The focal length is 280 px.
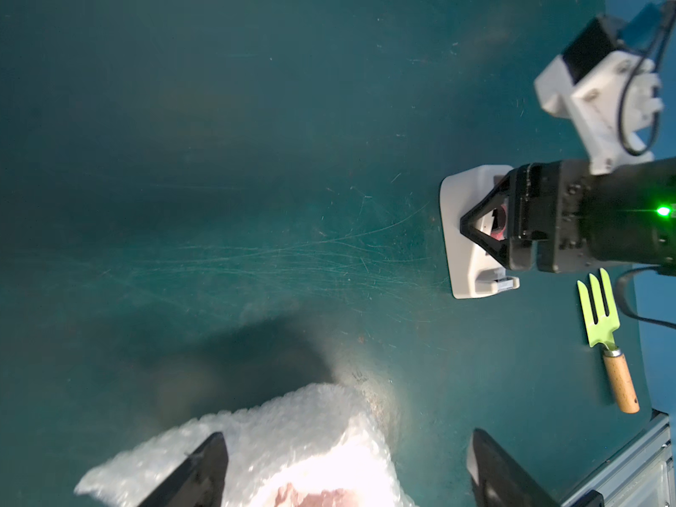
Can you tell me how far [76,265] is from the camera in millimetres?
186

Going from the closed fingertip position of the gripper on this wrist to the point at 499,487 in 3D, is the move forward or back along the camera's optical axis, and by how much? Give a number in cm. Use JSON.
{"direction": "back", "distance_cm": 2.4}

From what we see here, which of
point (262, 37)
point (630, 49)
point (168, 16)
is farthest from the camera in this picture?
point (262, 37)

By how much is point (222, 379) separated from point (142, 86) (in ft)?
0.65

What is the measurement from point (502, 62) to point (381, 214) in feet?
0.75

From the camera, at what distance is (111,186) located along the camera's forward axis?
19.2 centimetres

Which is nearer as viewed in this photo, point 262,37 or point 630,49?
point 630,49

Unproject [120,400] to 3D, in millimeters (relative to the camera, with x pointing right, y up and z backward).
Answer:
(-144, -92, -193)

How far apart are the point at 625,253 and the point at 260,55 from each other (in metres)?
0.28

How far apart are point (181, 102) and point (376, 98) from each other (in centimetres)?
15.8

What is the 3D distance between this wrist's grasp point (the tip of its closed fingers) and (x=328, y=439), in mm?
86

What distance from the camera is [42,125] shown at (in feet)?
0.59

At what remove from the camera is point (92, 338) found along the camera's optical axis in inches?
7.42

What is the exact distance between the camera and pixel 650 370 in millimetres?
423

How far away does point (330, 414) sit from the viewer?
179 millimetres

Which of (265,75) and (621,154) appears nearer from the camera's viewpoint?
(621,154)

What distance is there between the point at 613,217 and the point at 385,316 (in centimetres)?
17.2

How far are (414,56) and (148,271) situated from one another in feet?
0.94

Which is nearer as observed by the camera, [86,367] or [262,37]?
[86,367]

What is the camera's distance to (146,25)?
0.20m

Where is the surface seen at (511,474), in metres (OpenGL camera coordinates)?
(0.043, -0.051, -0.067)

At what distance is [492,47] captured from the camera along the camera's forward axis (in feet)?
1.02

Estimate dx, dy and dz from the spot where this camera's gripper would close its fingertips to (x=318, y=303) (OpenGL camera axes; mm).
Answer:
(-20, 12, -146)

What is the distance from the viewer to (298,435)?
0.17m

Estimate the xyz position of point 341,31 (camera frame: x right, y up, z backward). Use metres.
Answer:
(0.004, 0.179, -0.248)

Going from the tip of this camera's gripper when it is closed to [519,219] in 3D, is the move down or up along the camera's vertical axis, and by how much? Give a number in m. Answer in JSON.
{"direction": "up", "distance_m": 0.074}

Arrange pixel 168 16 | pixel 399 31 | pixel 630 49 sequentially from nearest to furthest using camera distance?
1. pixel 630 49
2. pixel 168 16
3. pixel 399 31
